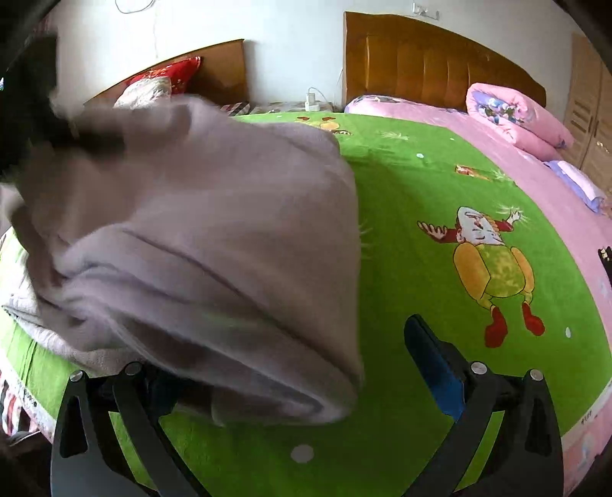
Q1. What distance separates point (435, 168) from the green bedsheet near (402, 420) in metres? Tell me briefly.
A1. approx 0.293m

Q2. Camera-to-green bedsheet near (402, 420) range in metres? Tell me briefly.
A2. Roughly 0.091m from the viewpoint.

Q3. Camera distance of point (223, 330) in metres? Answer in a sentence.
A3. I'd say 0.074m.

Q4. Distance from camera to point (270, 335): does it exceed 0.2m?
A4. No

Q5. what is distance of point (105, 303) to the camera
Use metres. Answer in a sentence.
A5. I'd estimate 0.068m.

